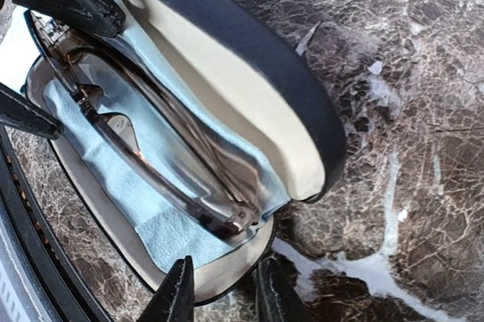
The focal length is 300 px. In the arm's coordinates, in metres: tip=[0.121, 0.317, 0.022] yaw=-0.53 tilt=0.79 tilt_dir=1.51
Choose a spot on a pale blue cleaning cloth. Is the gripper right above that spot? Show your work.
Pale blue cleaning cloth: at (169, 235)
Where the gripper would land: (231, 268)
Error right in the picture ≈ -0.025 m
Error up in the picture ≈ 0.012 m
Picture right, in the arm's axes = (cos(yaw), sin(yaw)) = (cos(-0.53), sin(-0.53)) = (0.863, -0.506)
Picture up, in the arm's axes = (-sin(yaw), cos(yaw)) = (0.506, 0.863)
Move = error right × picture right + error up × picture up = -0.025 × (0.863, -0.506) + 0.012 × (0.506, 0.863) = (-0.016, 0.023) m
Goal = tip + move = (0.121, 0.317) + (-0.016, 0.023) = (0.105, 0.340) m
Length of the move = √((-0.016)² + 0.023²) = 0.028 m
Lined up (within 0.02 m)? 0.028 ≥ 0.02, so no
